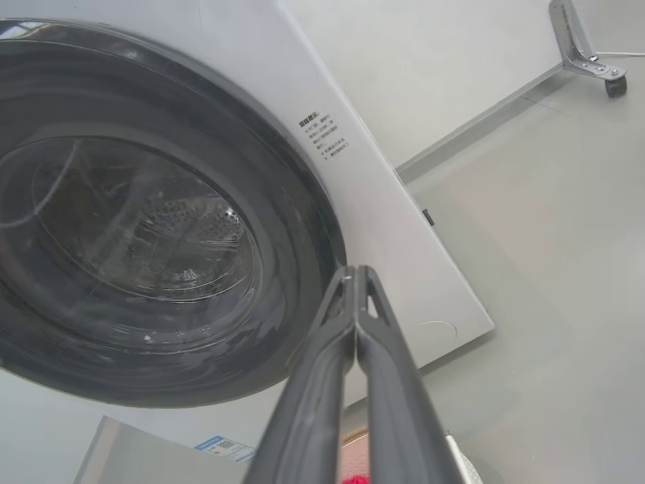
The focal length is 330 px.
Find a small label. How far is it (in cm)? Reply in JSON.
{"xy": [318, 126], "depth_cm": 31.5}
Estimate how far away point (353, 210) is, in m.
0.371
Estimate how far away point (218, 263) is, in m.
0.446
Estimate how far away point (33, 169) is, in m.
0.316
